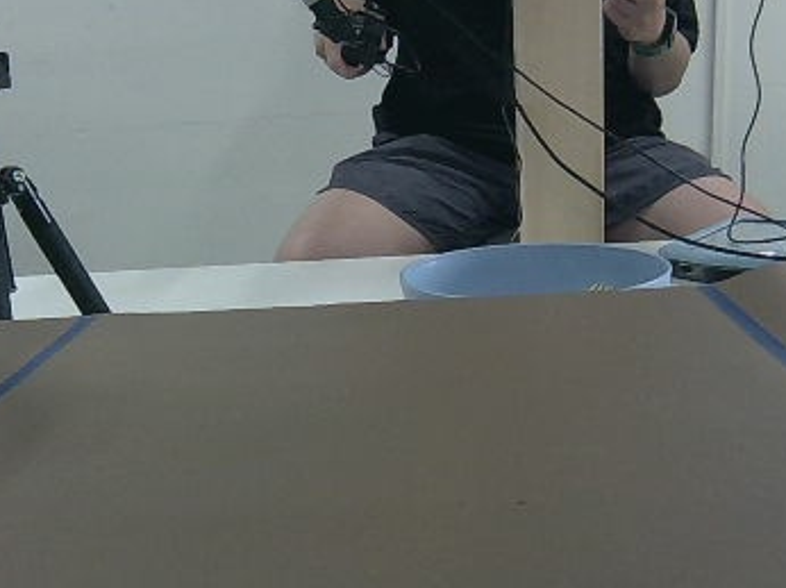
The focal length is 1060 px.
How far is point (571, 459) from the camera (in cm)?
41.5
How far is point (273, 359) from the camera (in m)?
0.582
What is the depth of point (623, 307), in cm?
63.4
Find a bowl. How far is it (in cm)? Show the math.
Position in the image: (519, 266)
Endpoints: (400, 275), (665, 261)
Apparent size = √((665 − 400)² + (275 − 261)²) = 265 px
True size ≈ 19.7 cm
Distance = focal length × true size ÷ apparent size = 1060 × 19.7 ÷ 265 = 78.8 cm
